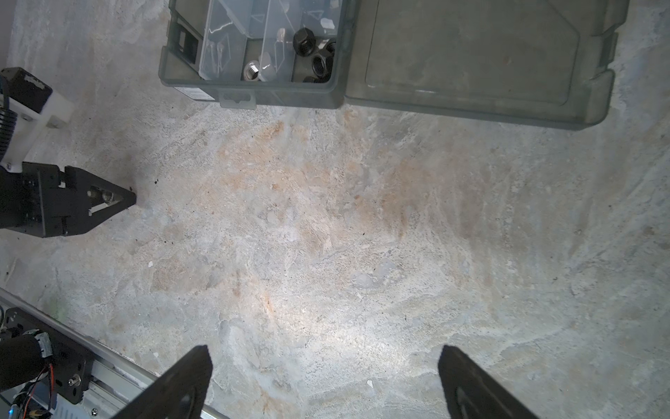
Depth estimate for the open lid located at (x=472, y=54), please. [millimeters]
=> 212 millimeters.
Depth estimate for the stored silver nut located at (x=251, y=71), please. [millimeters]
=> 266 millimeters.
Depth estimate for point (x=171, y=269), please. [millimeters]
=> 308 millimeters.
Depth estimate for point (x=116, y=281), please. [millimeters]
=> 336 millimeters.
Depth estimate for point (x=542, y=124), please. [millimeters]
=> 195 millimeters.
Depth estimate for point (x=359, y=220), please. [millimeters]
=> 239 millimeters.
